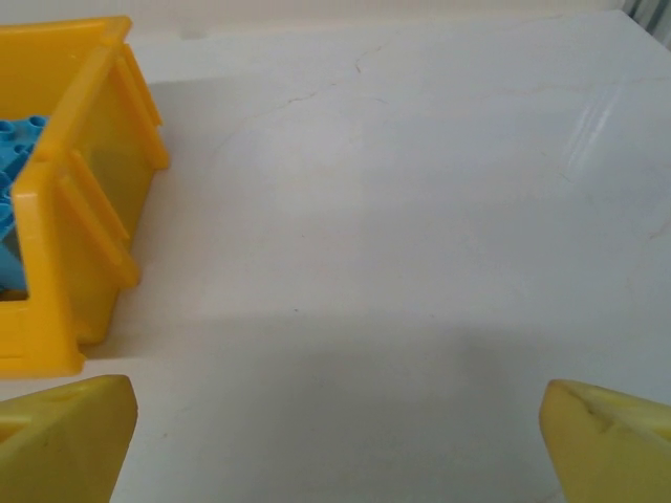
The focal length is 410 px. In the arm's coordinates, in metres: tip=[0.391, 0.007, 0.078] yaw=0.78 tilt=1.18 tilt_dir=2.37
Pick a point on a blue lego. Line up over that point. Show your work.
Blue lego: pixel (19, 135)
Going straight down, the gripper lands at: (346, 469)
Gap right in the image ≈ -0.166 m
Gap up in the image ≈ 0.145 m
Image right, in the arm's axes = (cos(yaw), sin(yaw)) = (cos(0.78), sin(0.78)) = (0.711, 0.703)
Image up, in the arm's axes = (-sin(yaw), cos(yaw)) = (-0.703, 0.711)
Move = gap right * image right + gap up * image up = -0.166 * (0.711, 0.703) + 0.145 * (-0.703, 0.711) = (-0.220, -0.014) m
Goal = tip + move = (0.391, 0.007) + (-0.220, -0.014) = (0.171, -0.007) m
Length of the move = sqrt((-0.220)^2 + (-0.014)^2) = 0.220 m
Lined up before moving (within 0.02 m)? 0.220 >= 0.02, so no
